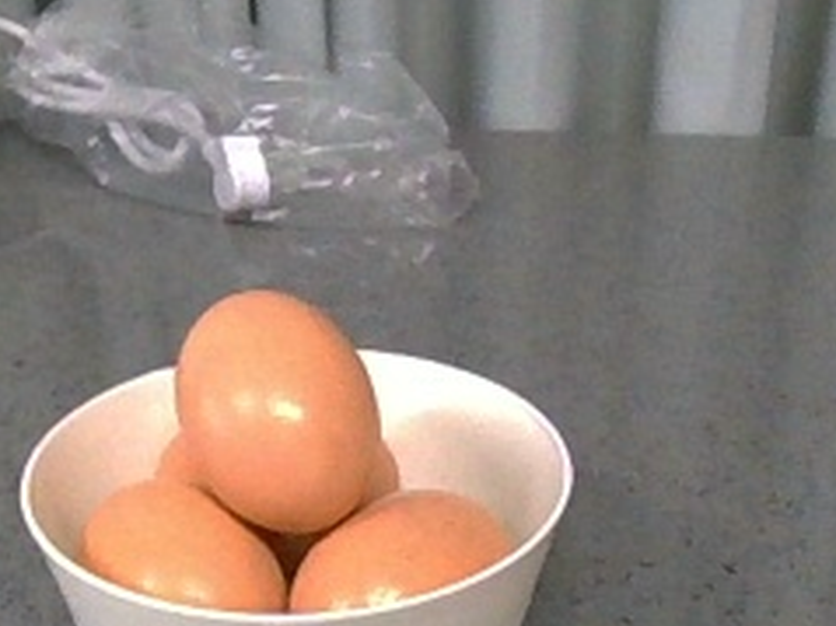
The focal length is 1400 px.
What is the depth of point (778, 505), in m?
0.387
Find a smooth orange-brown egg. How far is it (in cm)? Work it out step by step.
Pixel: (166, 540)
Edges: (90, 520), (277, 567)
Size in the image = √((277 − 90)² + (567 − 520)²) = 193 px
True size ≈ 4.2 cm
Distance from the camera = focal length × true size / size in the image = 1400 × 4.2 / 193 = 30.5 cm
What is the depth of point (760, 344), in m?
0.484
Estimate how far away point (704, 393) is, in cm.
45.0
